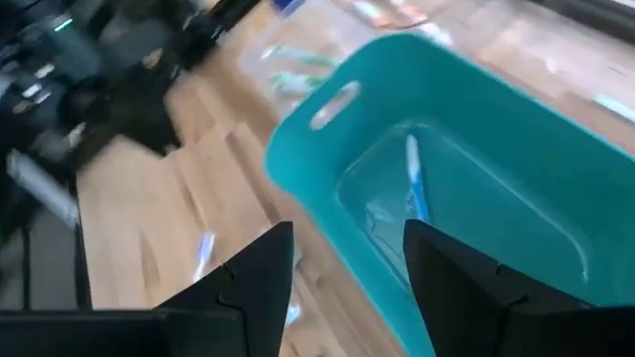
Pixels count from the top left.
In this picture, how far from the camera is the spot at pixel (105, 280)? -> approx. 54.0 cm
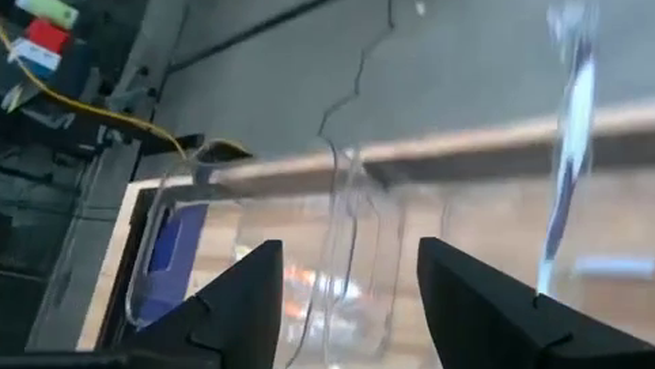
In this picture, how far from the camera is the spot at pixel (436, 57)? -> approx. 154.9 cm
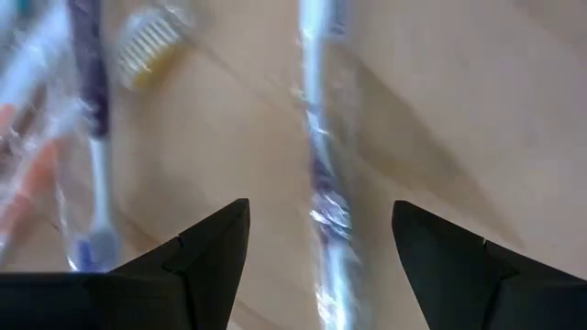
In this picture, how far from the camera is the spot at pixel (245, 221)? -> approx. 9.8 cm
